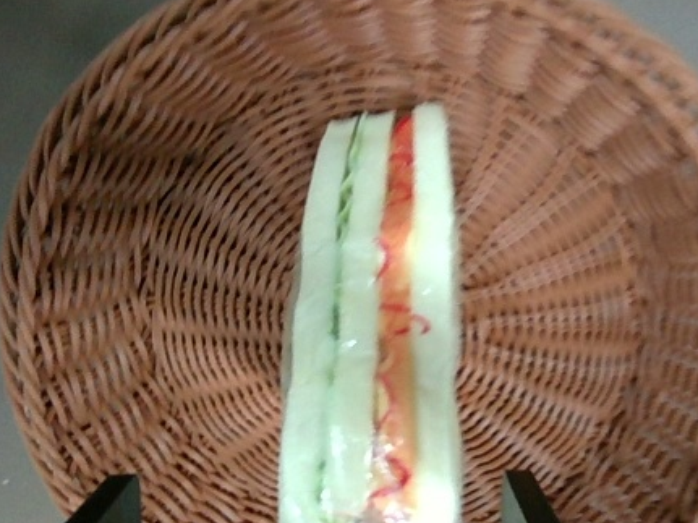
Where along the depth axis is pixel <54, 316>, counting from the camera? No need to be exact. Somewhere near 25 centimetres.
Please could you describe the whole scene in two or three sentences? A round, reddish-brown wicker basket is seen from above on a grey surface. Inside it lies what looks like a sandwich in clear wrapping, with pale bread layers and green and red-orange fillings. The dark tips of a gripper show at the bottom edge of the slightly blurry photo.
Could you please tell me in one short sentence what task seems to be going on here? A gripper seems to be picking up an item from a container or placing it there.
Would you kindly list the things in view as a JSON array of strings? ["round brown wicker basket", "wrapped sandwich", "two dark gripper fingertips", "grey surface"]
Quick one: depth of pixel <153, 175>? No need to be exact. Depth: 25 centimetres.
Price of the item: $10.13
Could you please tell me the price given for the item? The price given is $10.13.
